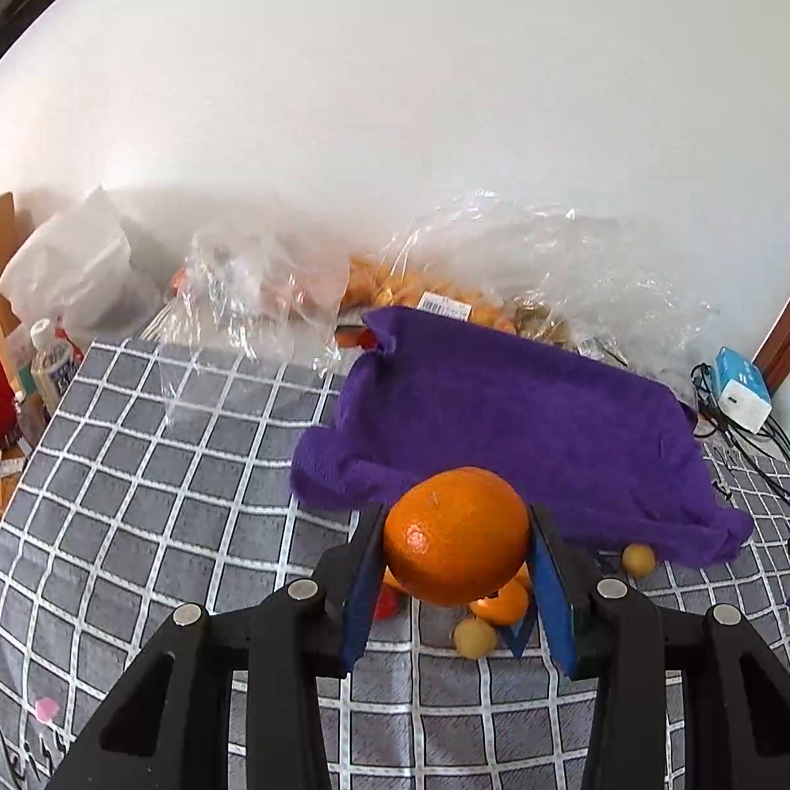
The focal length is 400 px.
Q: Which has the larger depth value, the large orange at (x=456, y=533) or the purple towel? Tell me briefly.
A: Farther: the purple towel
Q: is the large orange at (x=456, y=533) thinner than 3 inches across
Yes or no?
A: Yes.
